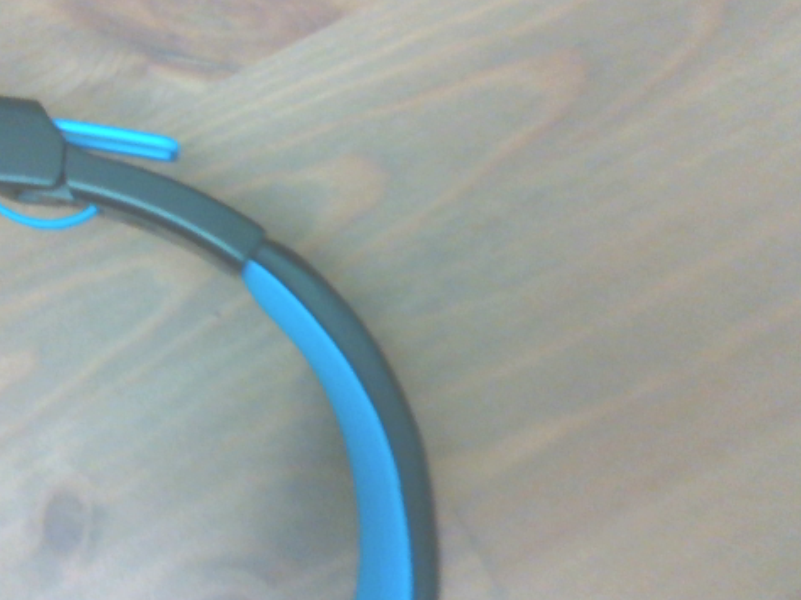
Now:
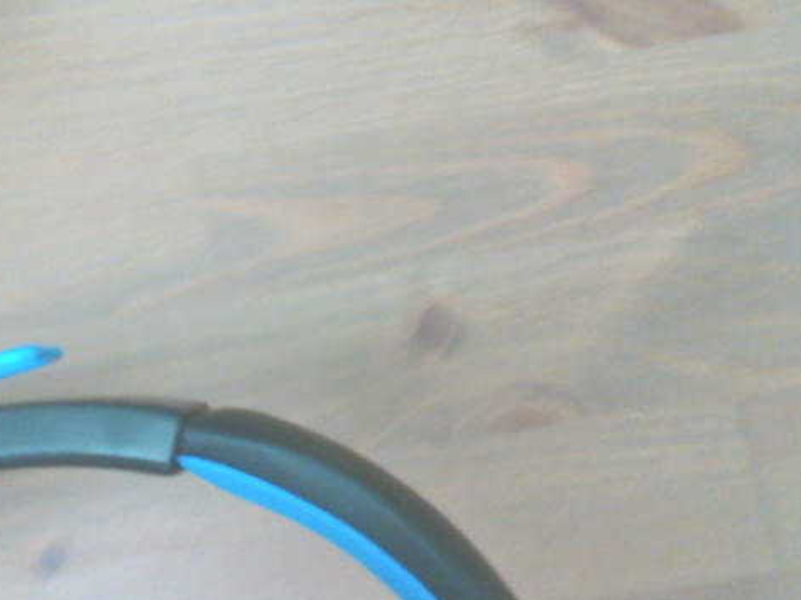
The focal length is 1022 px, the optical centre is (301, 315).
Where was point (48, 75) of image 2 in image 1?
out of view
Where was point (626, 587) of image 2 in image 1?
out of view
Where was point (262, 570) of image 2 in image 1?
out of view
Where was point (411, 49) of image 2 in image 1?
out of view
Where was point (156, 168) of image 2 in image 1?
out of view
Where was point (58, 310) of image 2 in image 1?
out of view
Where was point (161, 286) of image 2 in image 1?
out of view
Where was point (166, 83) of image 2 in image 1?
out of view
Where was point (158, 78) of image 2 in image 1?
out of view
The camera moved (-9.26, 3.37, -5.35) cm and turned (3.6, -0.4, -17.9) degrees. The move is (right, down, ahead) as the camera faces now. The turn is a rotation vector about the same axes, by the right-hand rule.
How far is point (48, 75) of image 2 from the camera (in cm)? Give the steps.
Same point in image 1: out of view, so can't triangulate
Depth by eye ≈ 26.3 cm
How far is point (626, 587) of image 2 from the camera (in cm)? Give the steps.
Same point in image 1: out of view, so can't triangulate
Depth by eye ≈ 25.1 cm
